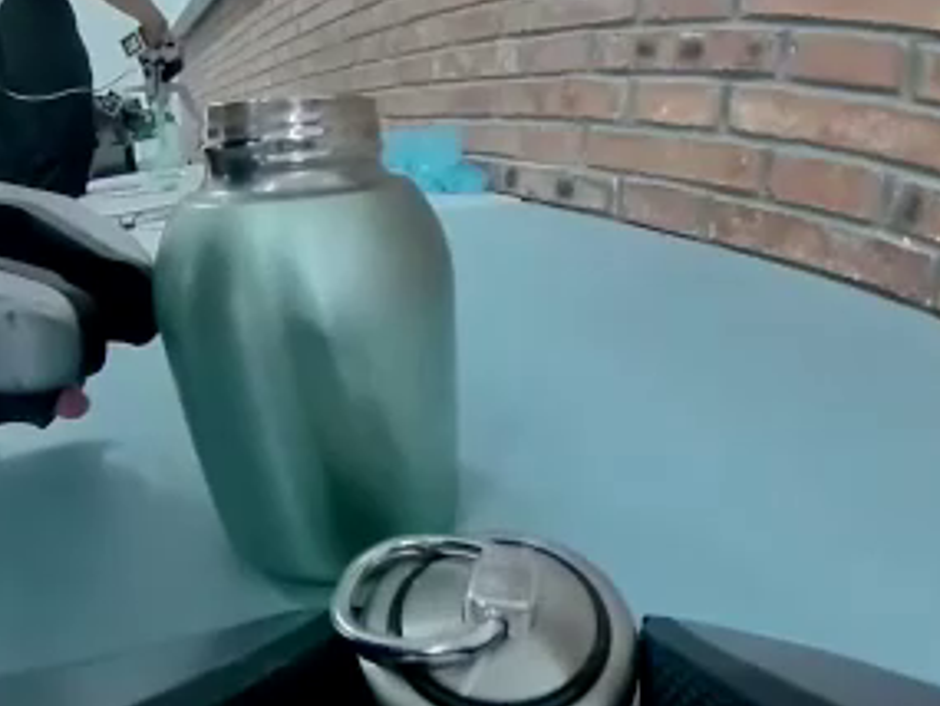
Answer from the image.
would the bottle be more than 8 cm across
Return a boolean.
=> false
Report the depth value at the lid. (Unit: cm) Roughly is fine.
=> about 7 cm
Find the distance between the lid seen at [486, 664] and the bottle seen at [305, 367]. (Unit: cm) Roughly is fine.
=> about 6 cm
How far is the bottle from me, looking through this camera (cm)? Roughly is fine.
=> about 9 cm
